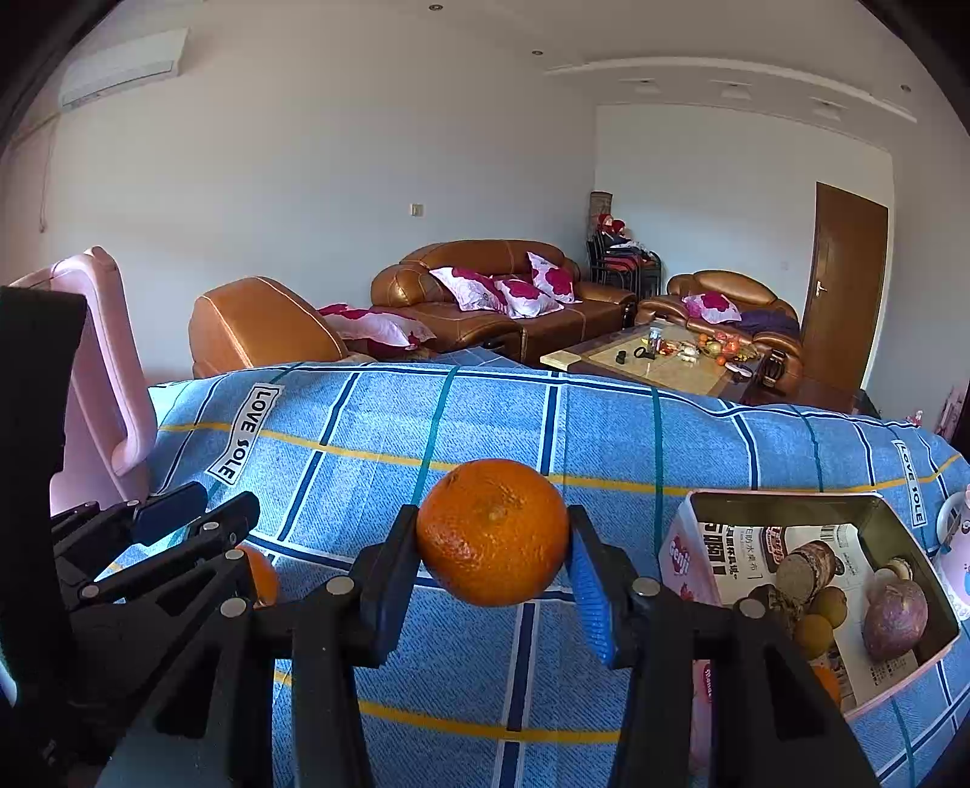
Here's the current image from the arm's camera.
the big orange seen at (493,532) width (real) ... 4 cm.
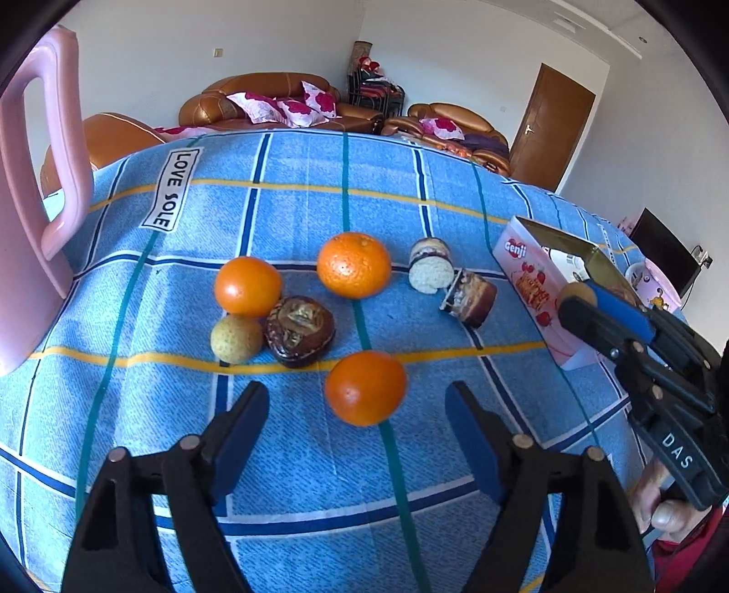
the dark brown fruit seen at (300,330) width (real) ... 3 cm.
